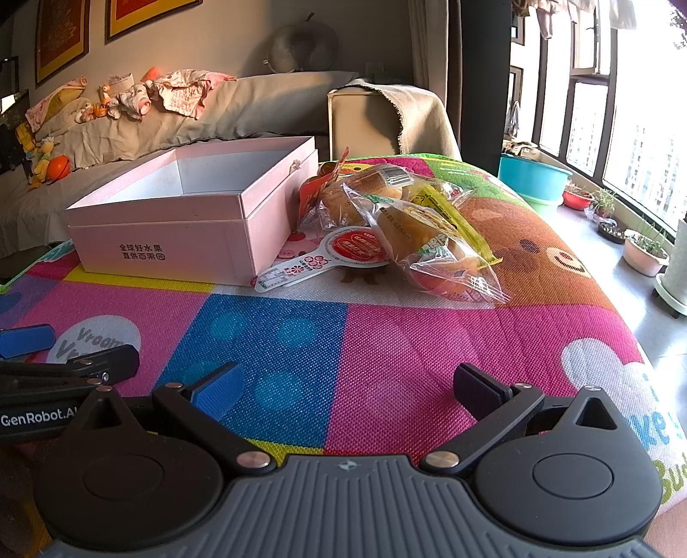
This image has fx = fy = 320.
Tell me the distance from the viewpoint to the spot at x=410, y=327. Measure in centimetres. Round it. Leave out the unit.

18

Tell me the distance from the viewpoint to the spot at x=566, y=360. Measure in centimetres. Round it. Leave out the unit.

15

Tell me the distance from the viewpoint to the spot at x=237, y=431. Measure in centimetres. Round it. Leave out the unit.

13

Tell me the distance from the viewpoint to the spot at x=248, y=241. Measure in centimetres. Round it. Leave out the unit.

19

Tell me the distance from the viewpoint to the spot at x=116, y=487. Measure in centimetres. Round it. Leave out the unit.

4

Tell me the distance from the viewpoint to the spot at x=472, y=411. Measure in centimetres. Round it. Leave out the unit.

11

